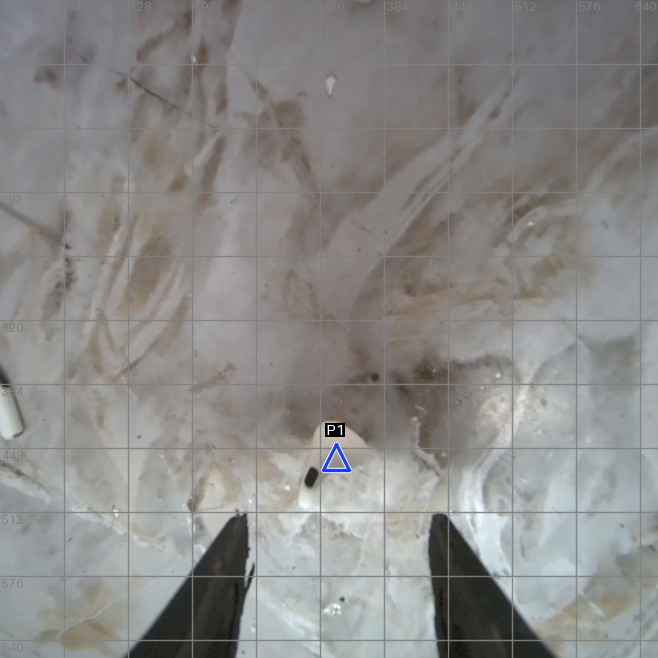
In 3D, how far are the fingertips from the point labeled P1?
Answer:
2.3 centimeters.
